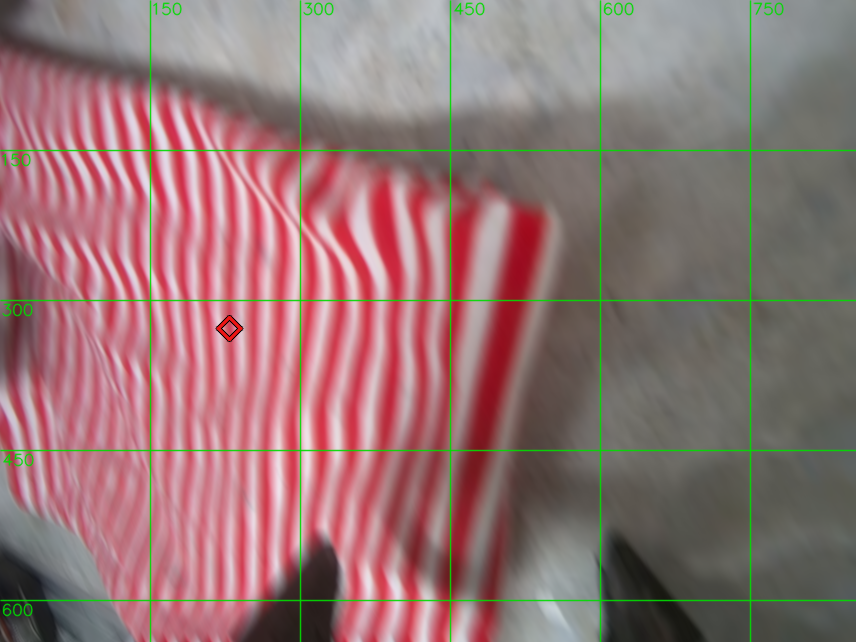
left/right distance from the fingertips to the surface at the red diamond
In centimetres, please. left by 6.4 centimetres
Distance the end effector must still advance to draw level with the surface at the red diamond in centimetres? 5.1 centimetres
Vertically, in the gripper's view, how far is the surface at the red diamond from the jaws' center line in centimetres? up by 2.4 centimetres
